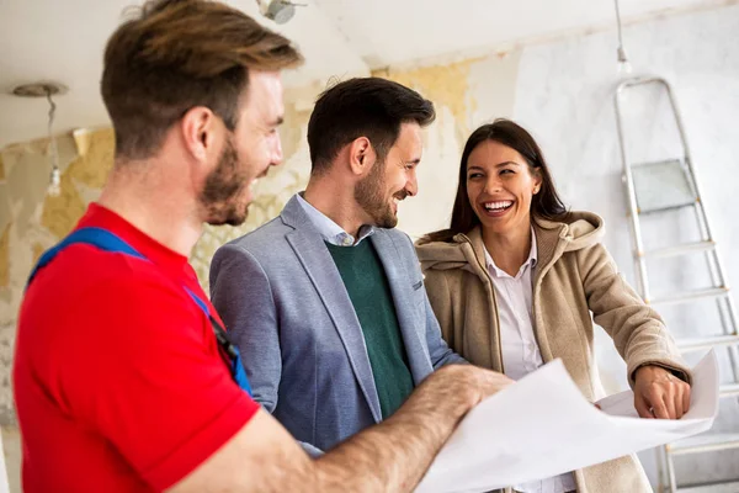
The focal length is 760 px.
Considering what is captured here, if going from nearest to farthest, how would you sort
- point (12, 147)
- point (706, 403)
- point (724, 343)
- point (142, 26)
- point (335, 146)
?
point (142, 26) → point (706, 403) → point (335, 146) → point (724, 343) → point (12, 147)

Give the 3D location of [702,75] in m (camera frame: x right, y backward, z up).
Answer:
(1.87, -4.28, 0.96)

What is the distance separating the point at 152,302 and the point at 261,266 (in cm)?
64

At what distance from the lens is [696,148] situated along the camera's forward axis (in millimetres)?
4273

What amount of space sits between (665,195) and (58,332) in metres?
3.92

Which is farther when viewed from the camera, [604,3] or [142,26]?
[604,3]

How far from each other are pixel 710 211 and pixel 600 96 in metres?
0.89

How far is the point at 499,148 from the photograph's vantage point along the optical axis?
85.0 inches

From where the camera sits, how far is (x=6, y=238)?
523cm

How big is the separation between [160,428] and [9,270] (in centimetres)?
501

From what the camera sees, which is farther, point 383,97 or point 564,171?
point 564,171

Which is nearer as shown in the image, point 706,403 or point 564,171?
point 706,403

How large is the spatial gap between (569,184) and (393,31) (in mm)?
1343

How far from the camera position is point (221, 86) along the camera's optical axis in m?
0.91

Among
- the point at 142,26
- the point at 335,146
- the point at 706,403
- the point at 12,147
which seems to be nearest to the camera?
the point at 142,26

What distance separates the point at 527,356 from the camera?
1.98 meters

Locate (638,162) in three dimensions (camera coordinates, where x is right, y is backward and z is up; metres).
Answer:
(1.53, -4.33, 0.48)

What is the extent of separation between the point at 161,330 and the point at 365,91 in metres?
1.08

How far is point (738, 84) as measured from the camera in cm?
423

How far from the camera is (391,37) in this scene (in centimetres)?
435

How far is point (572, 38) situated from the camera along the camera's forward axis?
14.7 feet

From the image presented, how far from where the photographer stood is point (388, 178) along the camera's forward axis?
169 cm

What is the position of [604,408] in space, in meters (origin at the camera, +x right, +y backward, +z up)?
(0.49, -1.60, -0.34)
